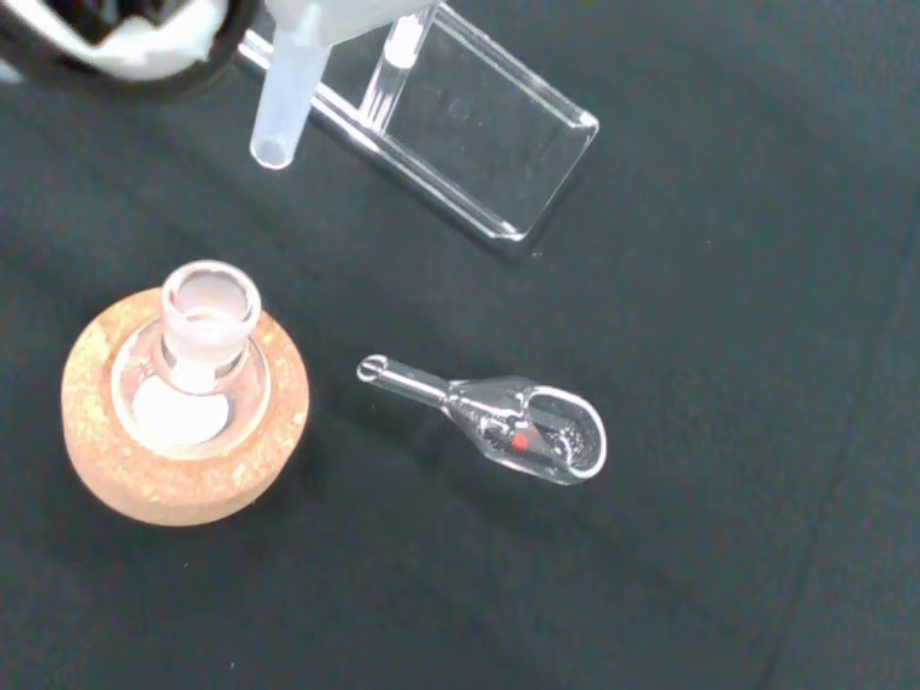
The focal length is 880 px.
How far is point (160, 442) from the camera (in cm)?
28.8
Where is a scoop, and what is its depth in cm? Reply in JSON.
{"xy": [505, 417], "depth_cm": 35.8}
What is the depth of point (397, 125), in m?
0.414
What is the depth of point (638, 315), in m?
0.421
